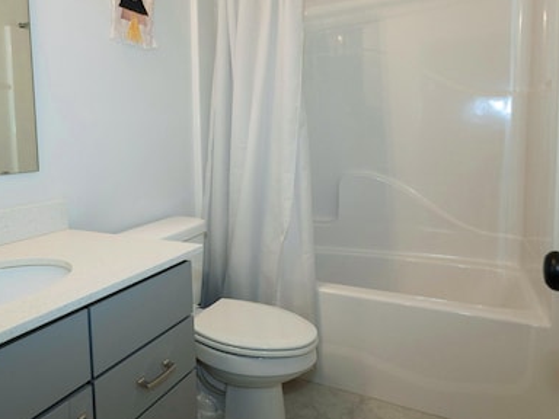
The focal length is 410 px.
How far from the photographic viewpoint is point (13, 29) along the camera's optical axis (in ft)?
3.54

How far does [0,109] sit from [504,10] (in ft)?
7.83

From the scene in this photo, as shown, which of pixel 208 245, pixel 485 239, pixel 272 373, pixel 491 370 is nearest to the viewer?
pixel 272 373

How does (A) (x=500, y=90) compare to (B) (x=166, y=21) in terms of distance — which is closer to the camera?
(B) (x=166, y=21)

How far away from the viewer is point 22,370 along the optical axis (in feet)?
2.13

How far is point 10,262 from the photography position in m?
0.96

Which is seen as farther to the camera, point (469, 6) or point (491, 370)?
point (469, 6)

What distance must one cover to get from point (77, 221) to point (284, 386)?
3.95ft

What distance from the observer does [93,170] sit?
1404 mm

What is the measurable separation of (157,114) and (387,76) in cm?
143

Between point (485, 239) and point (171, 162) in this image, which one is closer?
point (171, 162)

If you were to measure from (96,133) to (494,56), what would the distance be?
2.05m

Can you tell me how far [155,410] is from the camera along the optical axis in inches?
39.1

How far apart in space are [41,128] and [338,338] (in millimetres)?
1463

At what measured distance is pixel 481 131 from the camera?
2.36 m

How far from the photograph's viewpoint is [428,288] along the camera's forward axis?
2503mm

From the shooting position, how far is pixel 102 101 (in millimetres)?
1408

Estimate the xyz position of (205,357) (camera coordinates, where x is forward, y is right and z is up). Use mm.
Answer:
(1443, -265, -504)

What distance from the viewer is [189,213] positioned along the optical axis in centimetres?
200

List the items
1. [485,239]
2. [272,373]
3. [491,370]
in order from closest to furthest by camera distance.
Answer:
[272,373] → [491,370] → [485,239]

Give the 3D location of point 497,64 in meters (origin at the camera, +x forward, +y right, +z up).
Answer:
(2.28, 1.11, 0.77)

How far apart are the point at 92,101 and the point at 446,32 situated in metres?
1.94

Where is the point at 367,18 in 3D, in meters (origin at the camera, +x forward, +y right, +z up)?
(2.44, 0.51, 1.14)
